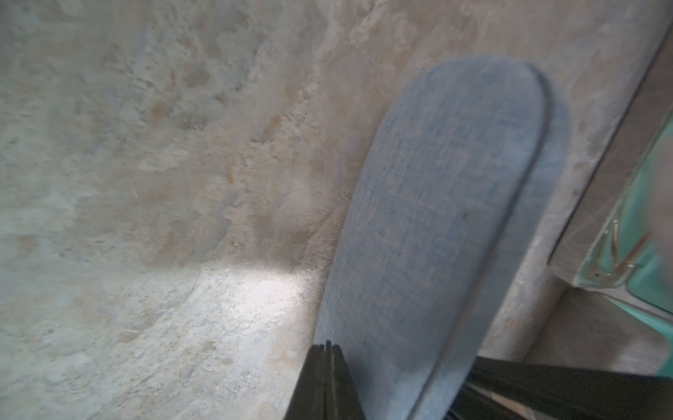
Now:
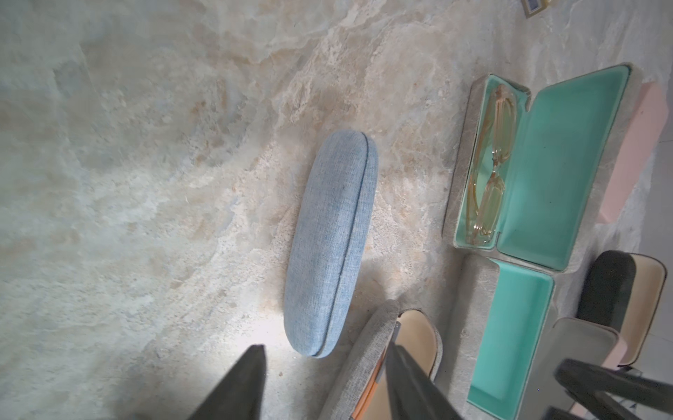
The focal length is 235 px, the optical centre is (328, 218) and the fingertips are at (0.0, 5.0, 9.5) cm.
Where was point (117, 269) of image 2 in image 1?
[12, 315]
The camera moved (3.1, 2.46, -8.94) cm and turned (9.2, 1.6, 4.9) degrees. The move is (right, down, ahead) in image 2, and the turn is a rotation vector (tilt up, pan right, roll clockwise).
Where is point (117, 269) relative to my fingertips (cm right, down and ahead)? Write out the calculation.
In image 1: (12, 315)
Lens distortion: small
Without the rotation = (12, 315) rotated by (-9.2, -1.6, -4.9) degrees = (-28, 400)
Disparity in x = -28 - 117 = -145 px
Pixels from centre = -28 - 328 = -356 px
Depth = (focal length × move right - pixels from centre × move ahead) / disparity = (235 × 3.1 - (-356) × (-8.94)) / (-145) = (728.5 - 3182.64) / (-145) = -2454.14 / (-145) = 16.9 cm
Right of the camera ≈ -15.1 cm
Down from the camera ≈ 3.4 cm
Offset = (right, down, depth) - fingertips = (-15.1, 3.4, 16.9) - (0.0, 5.0, 9.5) = (-15.1, -1.6, 7.4) cm
Between the fingers? no
